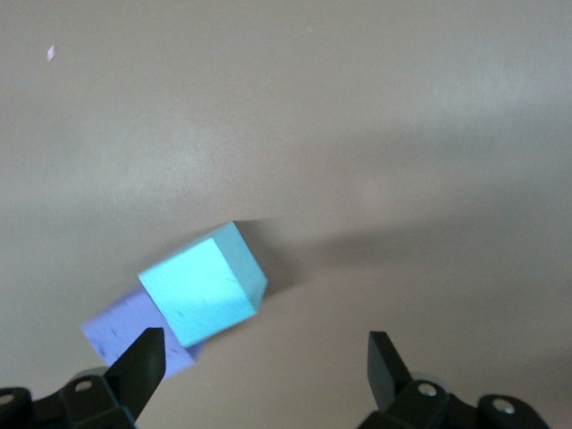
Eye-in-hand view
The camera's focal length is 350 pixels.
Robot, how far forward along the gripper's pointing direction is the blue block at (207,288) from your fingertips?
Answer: 0.07 metres
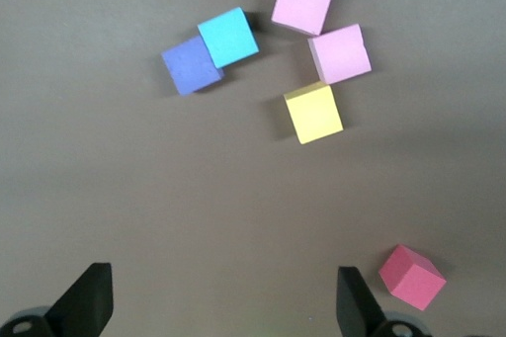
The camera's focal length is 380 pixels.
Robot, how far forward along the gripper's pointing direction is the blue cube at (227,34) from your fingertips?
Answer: 0.34 metres
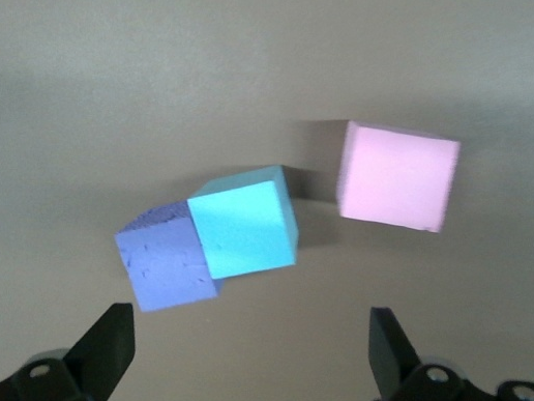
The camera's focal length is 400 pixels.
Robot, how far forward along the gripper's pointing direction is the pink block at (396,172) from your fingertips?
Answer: 0.09 metres
